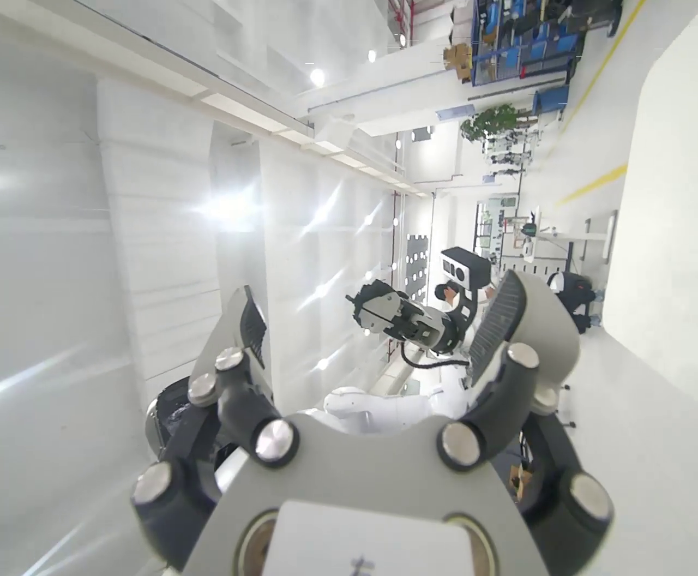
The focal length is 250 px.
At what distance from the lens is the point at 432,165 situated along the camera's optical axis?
23.255ft

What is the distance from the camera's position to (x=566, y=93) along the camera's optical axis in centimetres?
392.3

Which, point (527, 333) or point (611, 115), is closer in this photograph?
point (527, 333)

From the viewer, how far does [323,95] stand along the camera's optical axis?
16.900ft

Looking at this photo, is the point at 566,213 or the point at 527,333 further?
the point at 566,213

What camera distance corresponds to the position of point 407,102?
4758 mm

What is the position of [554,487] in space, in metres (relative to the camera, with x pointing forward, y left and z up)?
(0.063, -0.048, -0.056)

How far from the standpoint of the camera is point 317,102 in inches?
204.30

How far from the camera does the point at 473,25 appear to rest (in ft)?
12.27

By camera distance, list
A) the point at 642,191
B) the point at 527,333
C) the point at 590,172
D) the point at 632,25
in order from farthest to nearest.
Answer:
the point at 590,172
the point at 632,25
the point at 642,191
the point at 527,333

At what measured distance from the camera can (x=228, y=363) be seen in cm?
8.0

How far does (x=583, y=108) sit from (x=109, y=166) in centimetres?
605.3

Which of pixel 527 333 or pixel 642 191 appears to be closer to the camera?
pixel 527 333

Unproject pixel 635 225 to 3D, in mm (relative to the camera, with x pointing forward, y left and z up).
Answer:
(519, -567, 94)

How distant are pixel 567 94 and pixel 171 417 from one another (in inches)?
231.18

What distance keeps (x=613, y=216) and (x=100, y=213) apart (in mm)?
5495

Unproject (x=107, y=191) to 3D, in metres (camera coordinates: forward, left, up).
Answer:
(2.970, 3.209, 0.957)

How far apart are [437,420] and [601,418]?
3009 millimetres

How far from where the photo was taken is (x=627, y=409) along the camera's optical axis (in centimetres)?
169.7

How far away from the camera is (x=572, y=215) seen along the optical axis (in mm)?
3170

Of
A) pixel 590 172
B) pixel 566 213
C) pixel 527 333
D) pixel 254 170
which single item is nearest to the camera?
pixel 527 333

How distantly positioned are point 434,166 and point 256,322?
783.6 cm

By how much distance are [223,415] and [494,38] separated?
5433 mm
